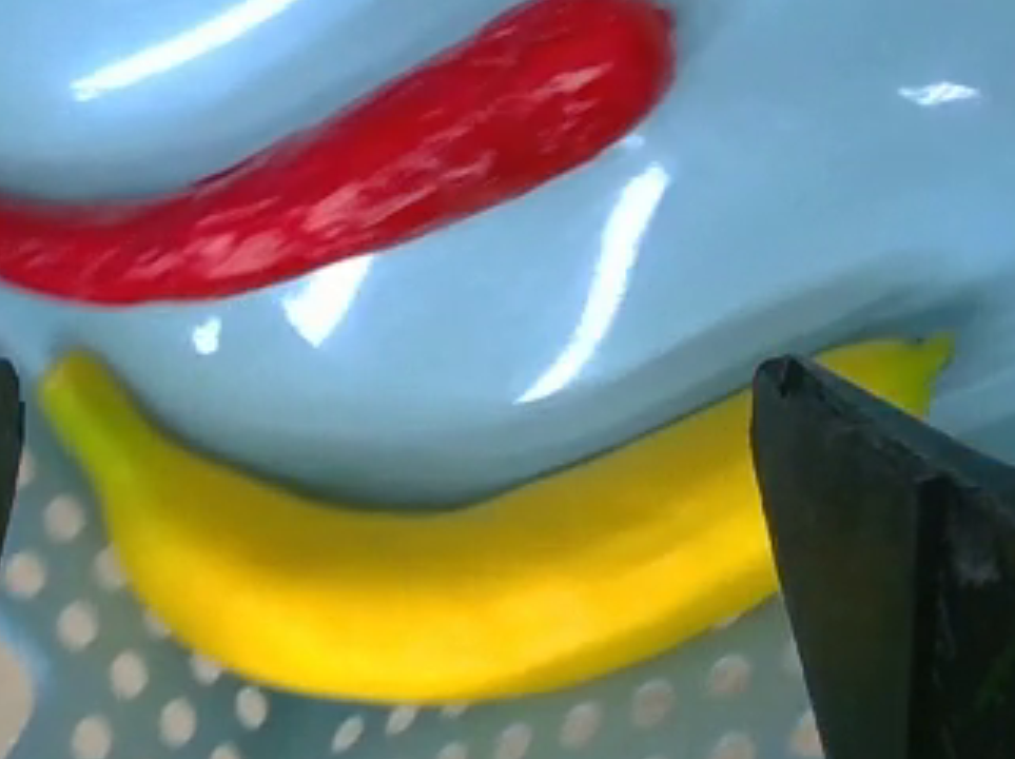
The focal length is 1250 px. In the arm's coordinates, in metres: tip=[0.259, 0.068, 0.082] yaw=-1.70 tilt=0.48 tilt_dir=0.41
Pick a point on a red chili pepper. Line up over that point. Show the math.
Red chili pepper: pixel (523, 102)
Spot straight below the gripper: (467, 215)
Gap right in the picture: about 0.008 m
Gap up in the picture: about 0.018 m
Picture right, in the arm's axes = (cos(yaw), sin(yaw)) = (cos(-1.70), sin(-1.70)) = (-0.129, -0.992)
Picture up, in the arm's axes = (-sin(yaw), cos(yaw)) = (0.992, -0.129)
Move = gap right * picture right + gap up * picture up = 0.008 * (-0.129, -0.992) + 0.018 * (0.992, -0.129) = (0.017, -0.010) m
Goal = tip + move = (0.259, 0.068) + (0.017, -0.010) = (0.276, 0.058) m
Distance to move = sqrt(0.017^2 + (-0.010)^2) = 0.01972 m
Already lined up (within 0.02 m)? 0.01972 < 0.02, so yes
